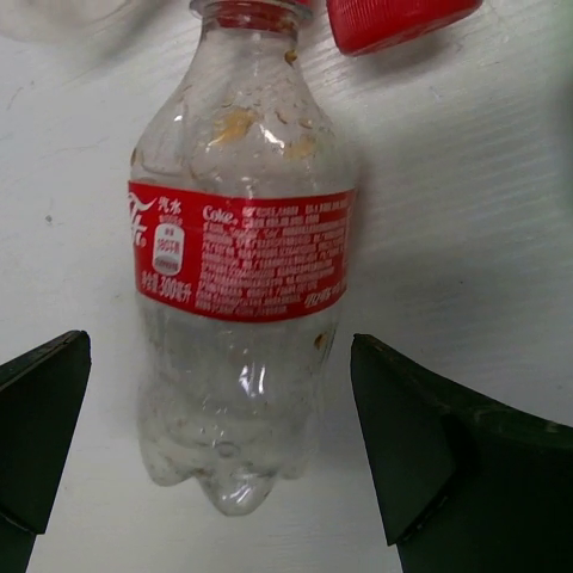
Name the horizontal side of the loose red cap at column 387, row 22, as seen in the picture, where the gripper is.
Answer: Left
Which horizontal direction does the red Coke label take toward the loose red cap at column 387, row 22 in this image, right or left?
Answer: Right
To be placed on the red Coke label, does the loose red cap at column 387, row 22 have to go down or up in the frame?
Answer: Down
